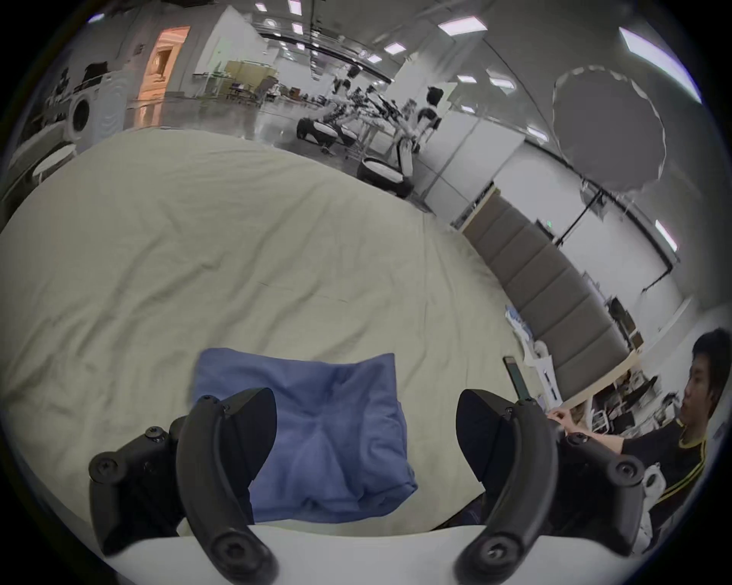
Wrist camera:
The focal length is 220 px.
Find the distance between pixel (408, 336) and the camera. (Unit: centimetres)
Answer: 38.8
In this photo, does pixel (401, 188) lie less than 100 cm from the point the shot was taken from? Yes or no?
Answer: no
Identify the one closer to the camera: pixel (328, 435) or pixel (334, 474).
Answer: pixel (334, 474)
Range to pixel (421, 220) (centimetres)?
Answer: 97.8
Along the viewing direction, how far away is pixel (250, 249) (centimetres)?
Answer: 33.0
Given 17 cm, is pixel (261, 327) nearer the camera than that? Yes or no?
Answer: no
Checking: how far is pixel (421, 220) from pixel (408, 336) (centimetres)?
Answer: 75.3
